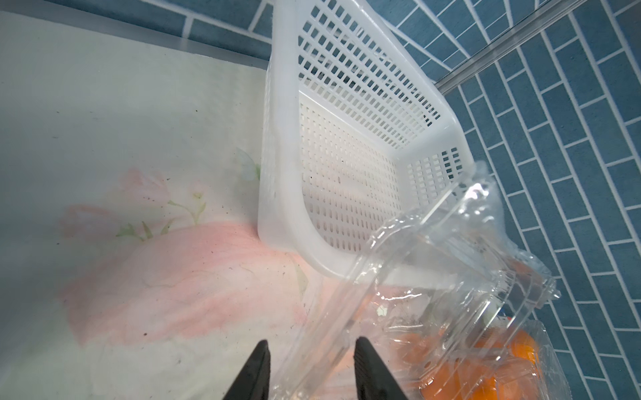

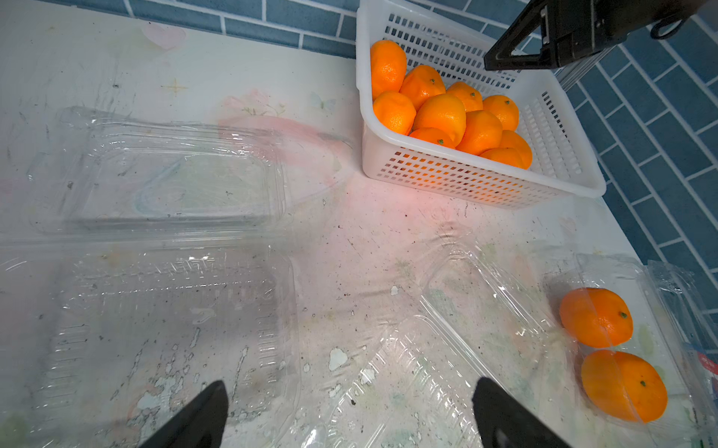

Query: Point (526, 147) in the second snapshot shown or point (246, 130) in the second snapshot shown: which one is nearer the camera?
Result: point (246, 130) in the second snapshot shown
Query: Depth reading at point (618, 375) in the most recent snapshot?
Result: about 29.4 centimetres
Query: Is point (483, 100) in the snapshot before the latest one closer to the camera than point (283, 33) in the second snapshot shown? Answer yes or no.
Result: no
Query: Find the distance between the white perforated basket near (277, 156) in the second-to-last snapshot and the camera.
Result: about 12.5 centimetres
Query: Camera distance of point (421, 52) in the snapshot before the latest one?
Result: about 43.0 centimetres
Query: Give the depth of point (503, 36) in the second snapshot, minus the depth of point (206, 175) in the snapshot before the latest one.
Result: 6.8 centimetres
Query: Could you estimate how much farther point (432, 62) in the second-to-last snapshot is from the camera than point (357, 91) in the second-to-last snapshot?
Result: about 18.5 centimetres
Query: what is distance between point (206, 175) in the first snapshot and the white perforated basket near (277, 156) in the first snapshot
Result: about 9.4 centimetres
